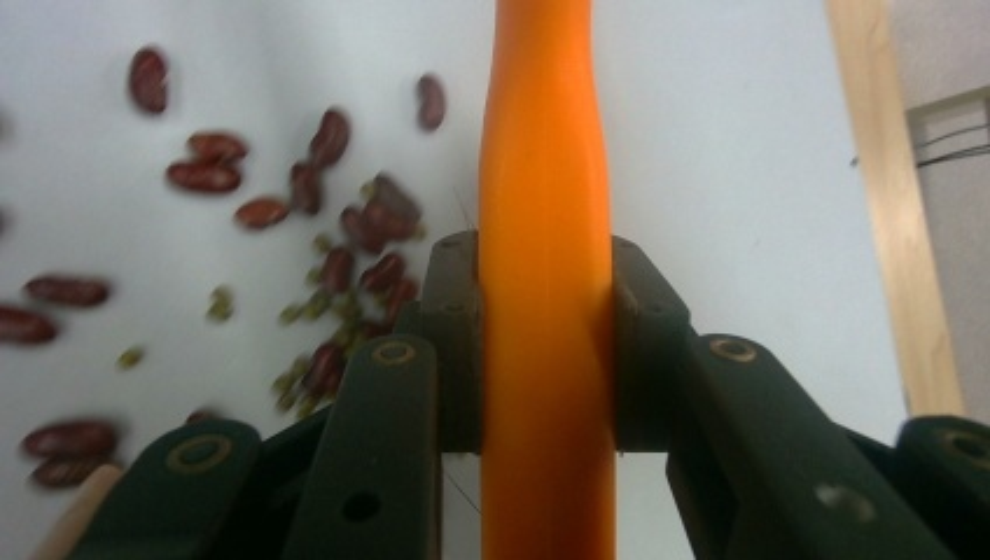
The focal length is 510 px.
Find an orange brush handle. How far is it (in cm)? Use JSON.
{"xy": [545, 232], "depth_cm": 7.1}
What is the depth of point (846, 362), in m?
0.264
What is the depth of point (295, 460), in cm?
6.5
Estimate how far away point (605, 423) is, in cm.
7.1
